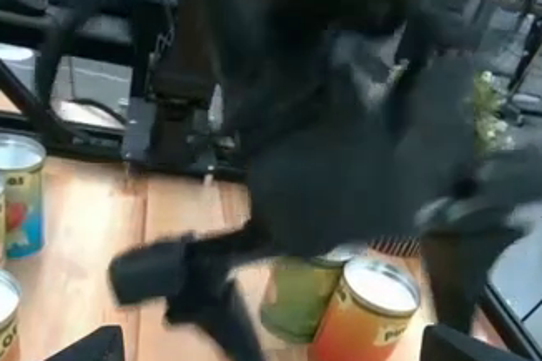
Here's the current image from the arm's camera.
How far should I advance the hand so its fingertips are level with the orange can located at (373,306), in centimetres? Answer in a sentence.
For the fingertips to be even with the orange can located at (373,306), the arm must advance 27.9 cm.
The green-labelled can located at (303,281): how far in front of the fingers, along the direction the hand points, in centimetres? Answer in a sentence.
Along where the gripper points, the separation between its tips and the green-labelled can located at (303,281) is 33.4 cm.
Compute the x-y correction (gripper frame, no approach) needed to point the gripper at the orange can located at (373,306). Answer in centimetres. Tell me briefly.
You'd move 9.9 cm to the right and 13.0 cm down.
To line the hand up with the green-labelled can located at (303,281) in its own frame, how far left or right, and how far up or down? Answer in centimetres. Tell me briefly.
Move 5.2 cm to the right and 13.3 cm down.
